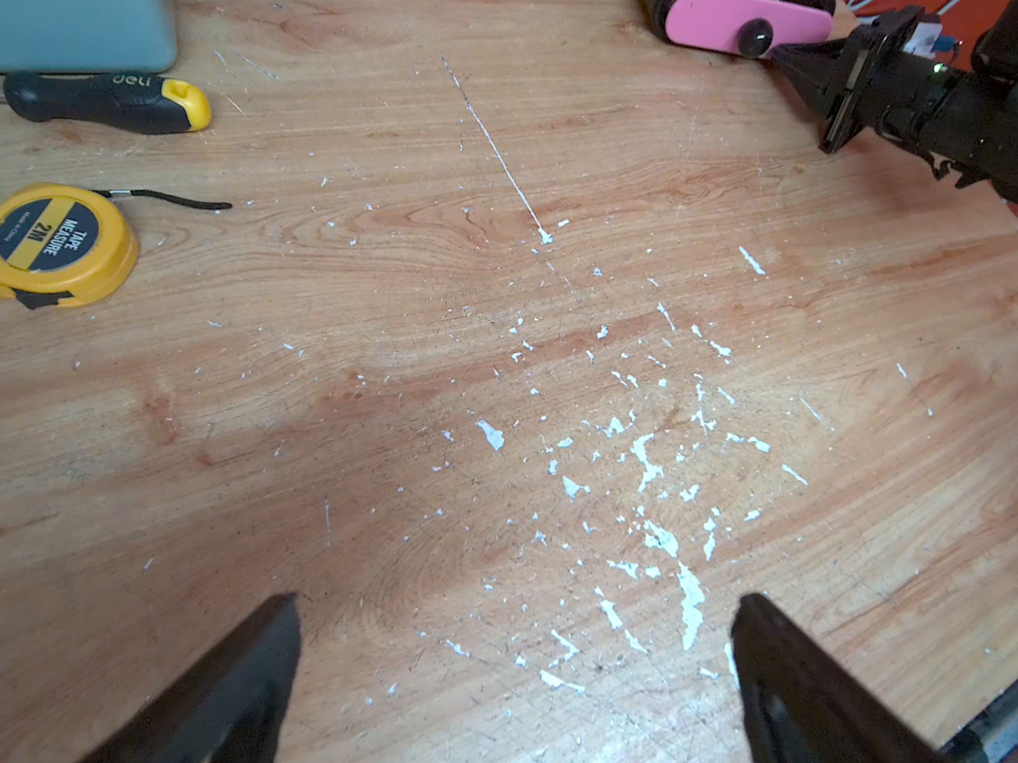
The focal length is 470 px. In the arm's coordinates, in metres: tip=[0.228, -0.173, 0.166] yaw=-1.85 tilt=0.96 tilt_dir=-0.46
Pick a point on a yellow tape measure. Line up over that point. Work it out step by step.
Yellow tape measure: pixel (53, 250)
Where the gripper would land: (429, 609)
Error right in the image ≈ -0.196 m
Error up in the image ≈ 0.146 m
Image right, in the arm's axes = (cos(yaw), sin(yaw)) = (cos(-1.85), sin(-1.85)) = (-0.276, -0.961)
Image up, in the arm's axes = (-sin(yaw), cos(yaw)) = (0.961, -0.276)
Move = error right × image right + error up × image up = -0.196 × (-0.276, -0.961) + 0.146 × (0.961, -0.276) = (0.194, 0.148) m
New position = tip + move = (0.228, -0.173) + (0.194, 0.148) = (0.422, -0.025) m
Distance to move = √(0.194² + 0.148²) = 0.244 m
Lined up before moving (within 0.02 m)? 0.244 ≥ 0.02, so no
